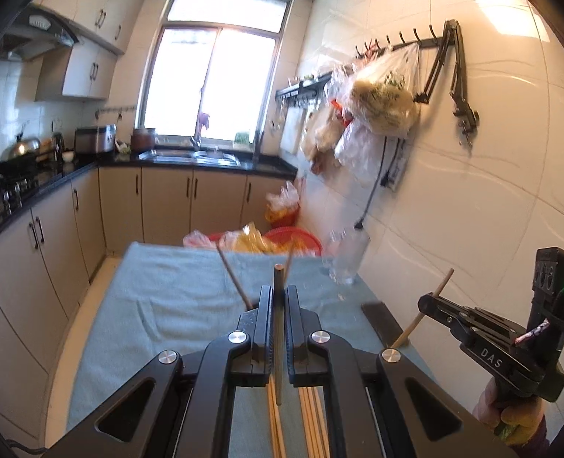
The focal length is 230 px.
### How far would I have to move to get from the surface at (222, 158) to the surface at (305, 247) in a straight line?
approx. 99 centimeters

### Let me know whether the surface at (222, 158) is farther from the camera than 70 centimeters.
yes

### What's the distance from my viewpoint to the surface at (180, 103)?
approx. 167 centimeters

### Depth comparison between the surface at (221, 90) and the surface at (328, 173): which is farther?
the surface at (221, 90)

